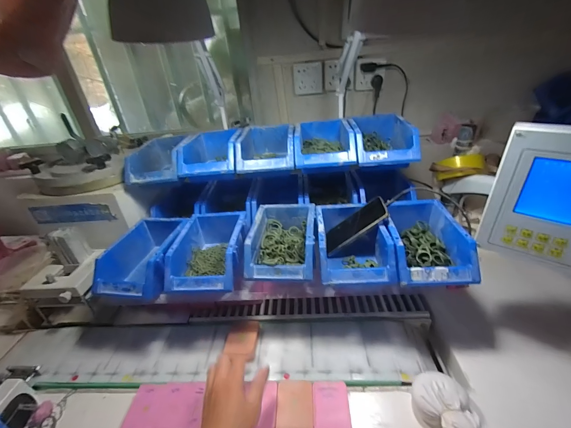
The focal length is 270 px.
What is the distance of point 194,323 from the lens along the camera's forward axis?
0.562 meters

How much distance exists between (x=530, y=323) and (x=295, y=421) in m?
0.455

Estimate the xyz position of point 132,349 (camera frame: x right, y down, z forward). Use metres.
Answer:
(-0.296, 0.263, 0.517)

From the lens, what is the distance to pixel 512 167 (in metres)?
0.367

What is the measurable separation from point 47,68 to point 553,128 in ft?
3.917

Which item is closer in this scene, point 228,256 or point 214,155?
point 228,256

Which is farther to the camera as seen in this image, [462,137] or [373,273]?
[462,137]

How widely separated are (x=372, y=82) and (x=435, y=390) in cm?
77.2

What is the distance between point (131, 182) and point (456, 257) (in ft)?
2.140

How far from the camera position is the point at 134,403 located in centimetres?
42.4

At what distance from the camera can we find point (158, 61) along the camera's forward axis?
91.3cm

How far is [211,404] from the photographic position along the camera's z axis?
0.340 m

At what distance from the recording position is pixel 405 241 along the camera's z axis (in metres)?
0.509

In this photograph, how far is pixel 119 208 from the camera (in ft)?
1.980

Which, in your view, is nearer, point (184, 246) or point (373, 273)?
point (373, 273)

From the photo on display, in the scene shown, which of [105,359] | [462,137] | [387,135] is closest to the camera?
[105,359]

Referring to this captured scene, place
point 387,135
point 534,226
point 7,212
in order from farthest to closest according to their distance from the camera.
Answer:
1. point 7,212
2. point 387,135
3. point 534,226

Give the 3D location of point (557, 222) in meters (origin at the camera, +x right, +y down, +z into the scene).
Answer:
(0.363, 0.011, 0.358)

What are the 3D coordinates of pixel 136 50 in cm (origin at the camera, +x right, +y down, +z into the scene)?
(-49.9, -54.8, 89.4)

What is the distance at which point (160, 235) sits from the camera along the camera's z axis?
626 millimetres

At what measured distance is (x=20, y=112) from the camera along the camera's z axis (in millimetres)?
1064

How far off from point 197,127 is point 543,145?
103.0 centimetres

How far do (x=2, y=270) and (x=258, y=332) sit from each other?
0.771 m
